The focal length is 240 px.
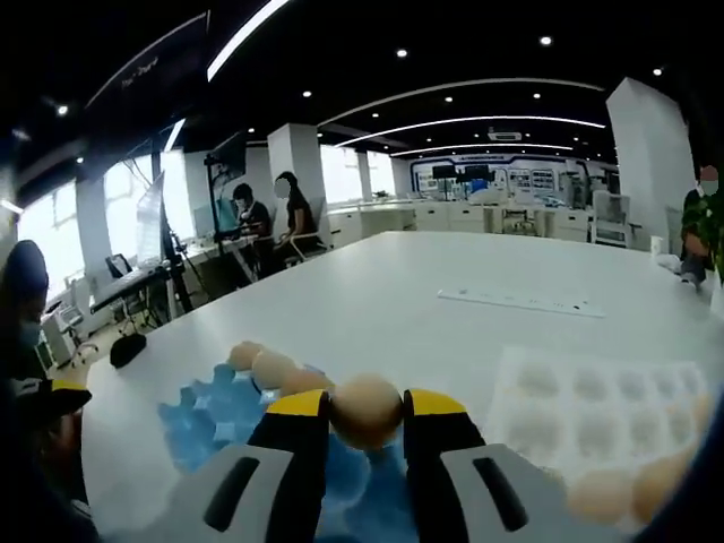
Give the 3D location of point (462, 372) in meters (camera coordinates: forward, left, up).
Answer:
(0.214, -0.097, -0.093)

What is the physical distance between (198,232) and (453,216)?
154.99 inches

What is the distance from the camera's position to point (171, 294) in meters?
1.379

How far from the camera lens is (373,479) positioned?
0.317 feet

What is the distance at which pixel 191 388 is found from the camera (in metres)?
0.170

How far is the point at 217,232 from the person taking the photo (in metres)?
1.435

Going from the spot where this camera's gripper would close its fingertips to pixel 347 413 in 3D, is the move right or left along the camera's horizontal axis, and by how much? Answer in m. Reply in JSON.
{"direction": "left", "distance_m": 0.019}

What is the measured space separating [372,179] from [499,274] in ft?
19.175

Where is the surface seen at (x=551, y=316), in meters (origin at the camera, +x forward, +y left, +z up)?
(0.266, -0.267, -0.051)

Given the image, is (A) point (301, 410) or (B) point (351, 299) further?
(B) point (351, 299)

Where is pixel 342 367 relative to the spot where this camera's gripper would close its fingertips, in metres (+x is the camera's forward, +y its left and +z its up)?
(0.123, 0.037, -0.040)

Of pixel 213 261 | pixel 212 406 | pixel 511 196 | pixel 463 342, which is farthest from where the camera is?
pixel 511 196

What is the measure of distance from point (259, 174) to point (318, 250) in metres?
3.731

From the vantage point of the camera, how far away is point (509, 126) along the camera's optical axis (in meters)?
4.125

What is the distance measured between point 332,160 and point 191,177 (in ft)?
11.151

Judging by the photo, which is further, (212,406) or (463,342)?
(463,342)

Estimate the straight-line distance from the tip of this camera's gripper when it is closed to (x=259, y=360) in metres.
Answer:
0.115

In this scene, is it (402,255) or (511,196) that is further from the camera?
(511,196)

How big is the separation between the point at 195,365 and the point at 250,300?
230mm

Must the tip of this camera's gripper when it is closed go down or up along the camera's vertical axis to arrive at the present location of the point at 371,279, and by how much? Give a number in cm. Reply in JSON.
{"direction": "up", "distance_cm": 5.7}

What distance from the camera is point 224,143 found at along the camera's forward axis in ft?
4.289

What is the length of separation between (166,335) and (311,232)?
1.859 meters

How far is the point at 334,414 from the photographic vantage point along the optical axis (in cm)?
9.7

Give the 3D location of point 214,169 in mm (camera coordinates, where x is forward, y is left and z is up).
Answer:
(1414, 1158, 854)

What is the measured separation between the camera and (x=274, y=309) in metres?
0.420

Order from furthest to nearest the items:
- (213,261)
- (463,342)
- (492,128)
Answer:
(492,128) → (213,261) → (463,342)

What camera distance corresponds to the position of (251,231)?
2.165m
